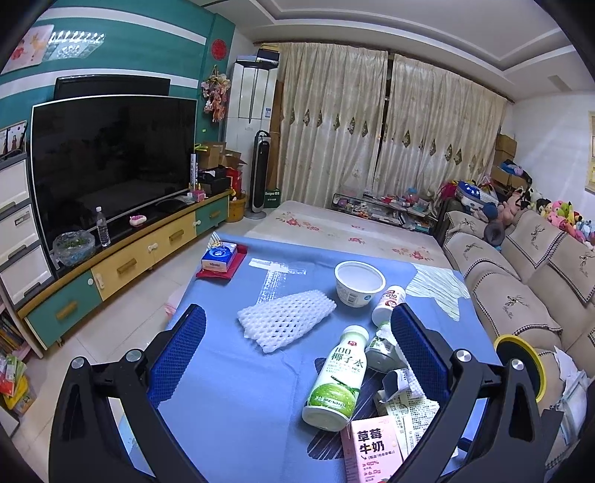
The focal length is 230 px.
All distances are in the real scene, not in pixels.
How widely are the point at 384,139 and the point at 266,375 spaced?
2.847m

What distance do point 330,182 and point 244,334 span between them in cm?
266.9

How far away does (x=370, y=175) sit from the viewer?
8.802ft

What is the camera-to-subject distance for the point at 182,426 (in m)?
0.169

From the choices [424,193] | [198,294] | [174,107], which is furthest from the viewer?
[424,193]

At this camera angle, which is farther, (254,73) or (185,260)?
(254,73)

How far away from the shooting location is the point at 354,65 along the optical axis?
2057 millimetres

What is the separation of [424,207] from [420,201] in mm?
104

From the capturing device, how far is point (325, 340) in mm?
321

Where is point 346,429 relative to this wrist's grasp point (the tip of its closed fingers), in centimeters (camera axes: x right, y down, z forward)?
(5.2, 15.5, 4.4)

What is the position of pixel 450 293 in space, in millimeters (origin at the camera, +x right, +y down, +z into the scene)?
(361, 113, 438)

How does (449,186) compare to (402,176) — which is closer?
(449,186)

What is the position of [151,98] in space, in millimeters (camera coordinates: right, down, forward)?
(-1041, -1056, 1147)

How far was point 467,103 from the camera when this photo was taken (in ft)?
5.850

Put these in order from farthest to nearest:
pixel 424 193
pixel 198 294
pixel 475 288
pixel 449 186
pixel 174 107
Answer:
pixel 424 193
pixel 449 186
pixel 174 107
pixel 475 288
pixel 198 294

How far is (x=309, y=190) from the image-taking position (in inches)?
112.50

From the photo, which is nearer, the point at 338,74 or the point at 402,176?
the point at 338,74

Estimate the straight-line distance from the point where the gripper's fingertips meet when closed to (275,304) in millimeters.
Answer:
221

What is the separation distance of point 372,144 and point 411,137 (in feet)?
1.695

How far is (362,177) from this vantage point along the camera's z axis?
2.716 meters

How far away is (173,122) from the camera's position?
4.770ft

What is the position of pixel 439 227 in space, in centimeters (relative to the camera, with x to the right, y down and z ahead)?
(159.1, -19.1, 217.5)

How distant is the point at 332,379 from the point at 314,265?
293 mm

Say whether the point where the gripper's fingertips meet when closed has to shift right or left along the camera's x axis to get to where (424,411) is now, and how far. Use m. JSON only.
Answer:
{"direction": "right", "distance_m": 0.152}

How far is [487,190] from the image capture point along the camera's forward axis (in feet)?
6.387

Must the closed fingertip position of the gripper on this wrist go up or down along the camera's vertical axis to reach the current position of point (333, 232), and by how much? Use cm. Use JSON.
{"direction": "up", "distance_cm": 15.1}

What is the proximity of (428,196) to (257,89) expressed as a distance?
2.387m
